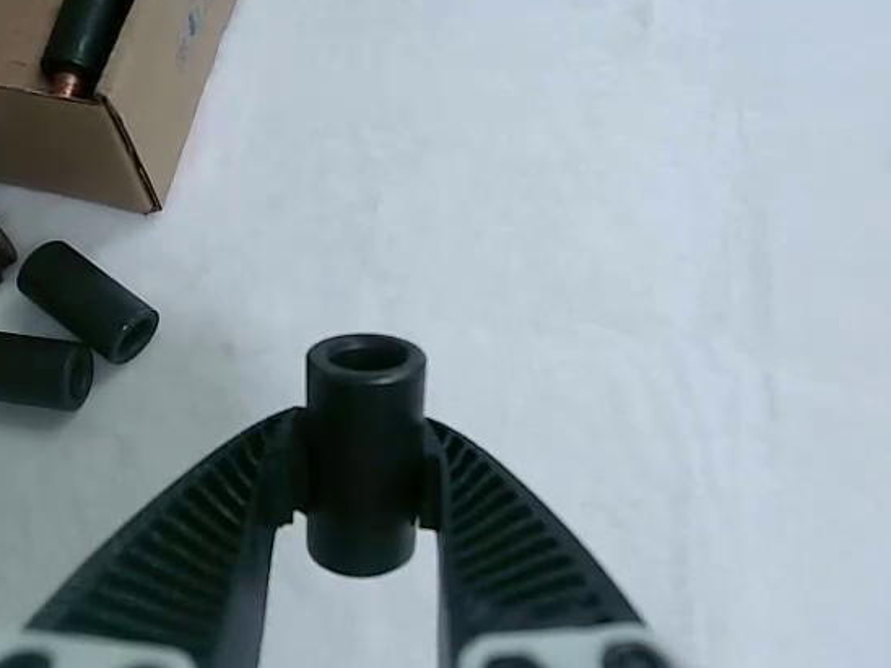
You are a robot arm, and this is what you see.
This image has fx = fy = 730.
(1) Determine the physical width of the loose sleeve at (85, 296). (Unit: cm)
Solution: Approx. 1.7 centimeters
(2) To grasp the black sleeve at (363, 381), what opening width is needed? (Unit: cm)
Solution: Approx. 2.0 centimeters
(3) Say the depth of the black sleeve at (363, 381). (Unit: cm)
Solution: Approx. 11.6 centimeters
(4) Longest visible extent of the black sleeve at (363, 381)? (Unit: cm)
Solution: Approx. 4.2 centimeters
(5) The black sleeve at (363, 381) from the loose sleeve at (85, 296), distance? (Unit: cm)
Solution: Approx. 10.7 centimeters
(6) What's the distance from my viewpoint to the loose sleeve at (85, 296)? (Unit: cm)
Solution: Approx. 19.1 centimeters
